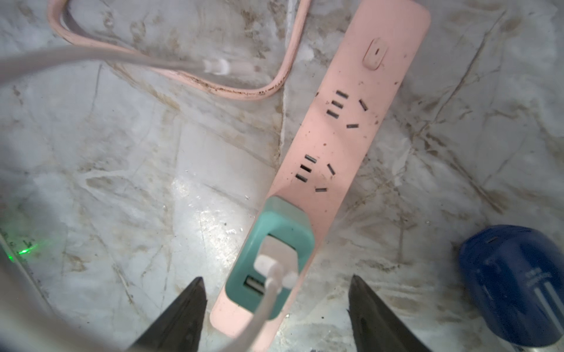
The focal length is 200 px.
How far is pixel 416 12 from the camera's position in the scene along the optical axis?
11.8 centimetres

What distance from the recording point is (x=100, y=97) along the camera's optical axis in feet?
0.52

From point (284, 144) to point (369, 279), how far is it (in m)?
0.12

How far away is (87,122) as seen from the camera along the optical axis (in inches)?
6.27

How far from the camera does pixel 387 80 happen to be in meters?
0.12

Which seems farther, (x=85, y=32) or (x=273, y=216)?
(x=85, y=32)

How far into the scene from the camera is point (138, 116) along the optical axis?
0.516ft

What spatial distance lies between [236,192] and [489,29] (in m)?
0.22

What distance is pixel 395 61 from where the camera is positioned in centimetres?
12.0

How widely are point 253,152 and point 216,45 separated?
0.08 m

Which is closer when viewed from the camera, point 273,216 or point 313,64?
point 273,216

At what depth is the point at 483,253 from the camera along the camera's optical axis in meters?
0.13

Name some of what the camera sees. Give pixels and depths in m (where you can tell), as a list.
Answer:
- blue shaver (512, 283)
- pink power strip (351, 122): 0.122 m
- teal charger (284, 219): 0.088 m
- white plug (269, 261): 0.075 m

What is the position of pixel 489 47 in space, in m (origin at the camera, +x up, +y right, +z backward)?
(0.087, 0.156, -0.145)

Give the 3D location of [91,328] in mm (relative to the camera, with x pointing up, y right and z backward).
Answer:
(-117, -152, -161)

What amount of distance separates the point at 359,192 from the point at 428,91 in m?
0.09

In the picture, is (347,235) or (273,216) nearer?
(273,216)

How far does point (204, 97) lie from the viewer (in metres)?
0.15
